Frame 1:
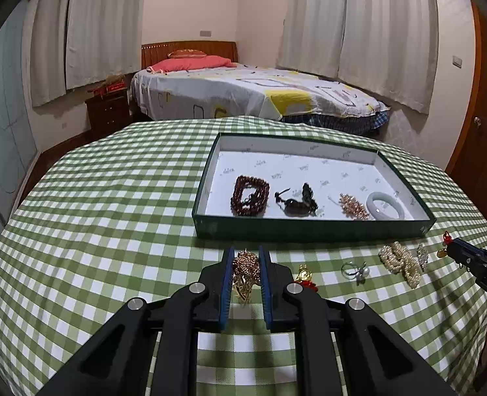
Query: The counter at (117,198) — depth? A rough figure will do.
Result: Looks like 24 centimeters.
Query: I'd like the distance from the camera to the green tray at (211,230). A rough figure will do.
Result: Around 19 centimeters.
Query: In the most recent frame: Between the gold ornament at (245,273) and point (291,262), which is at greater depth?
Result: My answer is point (291,262).
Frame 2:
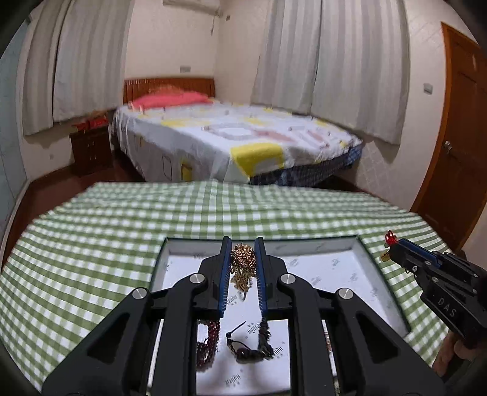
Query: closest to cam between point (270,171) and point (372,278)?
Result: Point (372,278) is closer.
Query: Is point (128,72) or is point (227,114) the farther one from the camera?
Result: Probably point (128,72).
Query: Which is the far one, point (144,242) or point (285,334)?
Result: That's point (144,242).
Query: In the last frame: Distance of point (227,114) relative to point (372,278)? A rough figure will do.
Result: Best guess: 117 centimeters.
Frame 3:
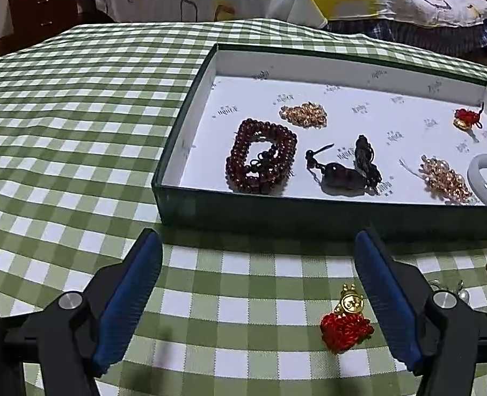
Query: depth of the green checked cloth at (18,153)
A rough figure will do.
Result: 23 centimeters or so.
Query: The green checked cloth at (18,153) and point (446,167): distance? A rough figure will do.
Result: I'd say 34 centimeters.
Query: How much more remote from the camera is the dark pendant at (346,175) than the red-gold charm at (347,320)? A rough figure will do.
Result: About 6 centimeters further away.
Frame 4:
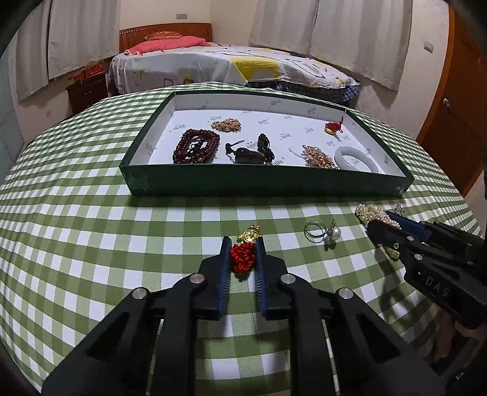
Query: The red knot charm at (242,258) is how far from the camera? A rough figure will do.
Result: It's about 12 centimeters away.
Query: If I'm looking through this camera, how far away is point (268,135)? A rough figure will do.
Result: Close to 24 centimeters.
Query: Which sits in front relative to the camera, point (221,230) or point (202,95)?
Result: That would be point (221,230).
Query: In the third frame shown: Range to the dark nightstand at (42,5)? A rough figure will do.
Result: It's roughly 144 centimeters from the lens.
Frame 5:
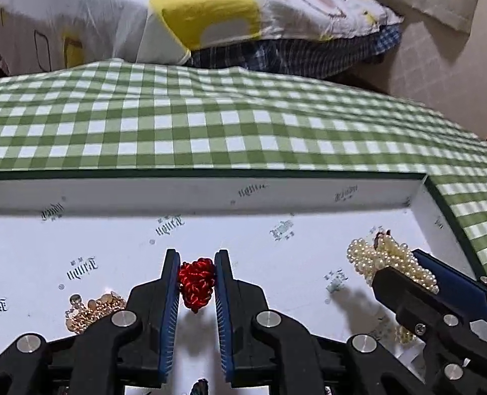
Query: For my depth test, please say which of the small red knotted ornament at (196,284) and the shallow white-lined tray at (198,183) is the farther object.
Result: The farther one is the shallow white-lined tray.
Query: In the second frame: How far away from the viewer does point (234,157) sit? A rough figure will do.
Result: Its depth is about 49 centimeters.
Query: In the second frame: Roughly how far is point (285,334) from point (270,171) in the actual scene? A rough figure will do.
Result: Estimated: 49 centimeters.
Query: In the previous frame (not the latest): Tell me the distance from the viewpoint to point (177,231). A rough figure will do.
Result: That's 13 centimeters.
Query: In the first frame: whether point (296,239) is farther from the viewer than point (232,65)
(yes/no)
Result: No
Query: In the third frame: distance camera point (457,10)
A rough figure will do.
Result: Somewhere near 84 centimeters.
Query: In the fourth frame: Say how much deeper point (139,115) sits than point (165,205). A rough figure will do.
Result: Just about 12 centimeters.
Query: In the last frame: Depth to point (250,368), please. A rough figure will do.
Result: Somewhere near 7 centimeters.
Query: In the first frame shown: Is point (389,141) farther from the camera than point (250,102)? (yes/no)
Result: Yes
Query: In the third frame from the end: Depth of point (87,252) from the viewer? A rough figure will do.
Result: 17 centimeters, roughly.
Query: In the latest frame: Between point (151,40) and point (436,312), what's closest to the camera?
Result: Point (436,312) is nearer the lens.
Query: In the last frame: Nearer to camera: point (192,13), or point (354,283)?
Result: Point (354,283), I think.
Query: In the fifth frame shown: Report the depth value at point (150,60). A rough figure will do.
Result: Close to 36 centimeters.
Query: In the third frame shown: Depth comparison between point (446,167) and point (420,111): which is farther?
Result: Point (420,111).
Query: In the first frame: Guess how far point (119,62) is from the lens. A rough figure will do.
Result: Looks like 147 centimeters.
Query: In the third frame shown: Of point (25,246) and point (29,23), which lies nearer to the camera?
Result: Point (25,246) is closer.
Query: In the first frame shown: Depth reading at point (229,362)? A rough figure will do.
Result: Looks like 11 centimeters.
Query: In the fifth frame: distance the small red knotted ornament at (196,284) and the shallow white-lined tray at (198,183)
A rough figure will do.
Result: Roughly 7 centimeters.
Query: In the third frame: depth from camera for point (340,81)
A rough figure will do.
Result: Roughly 32 centimeters.
